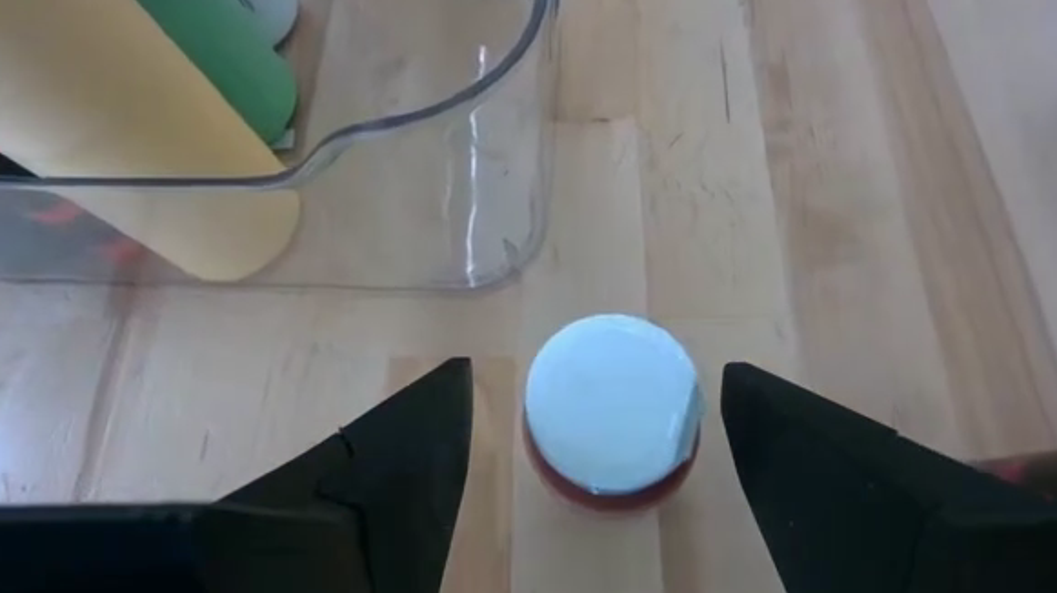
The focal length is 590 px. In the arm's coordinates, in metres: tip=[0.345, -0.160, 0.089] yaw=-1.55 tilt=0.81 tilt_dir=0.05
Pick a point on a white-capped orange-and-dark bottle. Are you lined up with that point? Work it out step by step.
White-capped orange-and-dark bottle: at (608, 402)
Where the gripper would land if lowered vertically: (599, 384)
Error right in the image ≈ 0.001 m
Error up in the image ≈ -0.009 m
Image right, in the arm's axes = (cos(yaw), sin(yaw)) = (cos(-1.55), sin(-1.55)) = (0.021, -1.000)
Image up, in the arm's axes = (-sin(yaw), cos(yaw)) = (1.000, 0.021)
Move = error right · image right + error up · image up = 0.001 · (0.021, -1.000) + (-0.009) · (1.000, 0.021) = (-0.009, -0.001) m
Target = tip + move = (0.345, -0.160) + (-0.009, -0.001) = (0.336, -0.161) m
Length of the move = √((-0.009)² + (-0.001)²) = 0.009 m
Lined up (within 0.02 m)? 0.009 < 0.02, so yes
